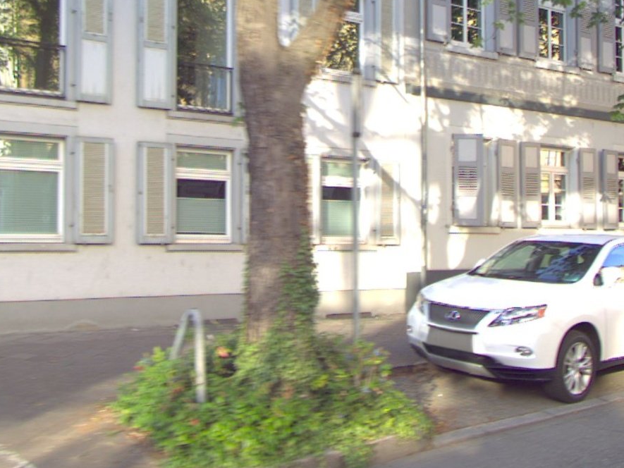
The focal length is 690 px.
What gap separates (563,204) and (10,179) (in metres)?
11.9

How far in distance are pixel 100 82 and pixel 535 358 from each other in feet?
23.4

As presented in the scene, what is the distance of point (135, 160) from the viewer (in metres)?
10.6

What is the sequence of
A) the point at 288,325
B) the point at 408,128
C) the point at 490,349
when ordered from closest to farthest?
1. the point at 288,325
2. the point at 490,349
3. the point at 408,128

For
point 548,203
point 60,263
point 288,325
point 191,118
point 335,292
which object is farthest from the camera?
point 548,203

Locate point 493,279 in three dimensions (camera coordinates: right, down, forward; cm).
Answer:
(199, 48, 781)

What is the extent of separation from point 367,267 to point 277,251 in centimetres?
778

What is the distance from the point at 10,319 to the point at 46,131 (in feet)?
8.87

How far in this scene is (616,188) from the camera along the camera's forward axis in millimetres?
17245

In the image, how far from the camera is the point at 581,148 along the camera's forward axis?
16199 millimetres

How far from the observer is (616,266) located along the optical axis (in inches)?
348

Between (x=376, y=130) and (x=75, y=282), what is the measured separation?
6181mm

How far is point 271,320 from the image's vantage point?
5402 mm

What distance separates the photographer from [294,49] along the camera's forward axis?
5.60m

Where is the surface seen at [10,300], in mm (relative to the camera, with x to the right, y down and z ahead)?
(-4296, 915, 9664)

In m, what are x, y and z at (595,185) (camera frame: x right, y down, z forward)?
(6.55, -1.09, 16.56)

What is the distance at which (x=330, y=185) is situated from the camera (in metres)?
15.3

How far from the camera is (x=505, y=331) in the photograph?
23.6 feet

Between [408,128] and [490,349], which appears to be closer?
[490,349]

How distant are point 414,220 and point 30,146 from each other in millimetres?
7201

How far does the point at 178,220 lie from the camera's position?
11.3 m

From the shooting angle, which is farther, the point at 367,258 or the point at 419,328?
the point at 367,258
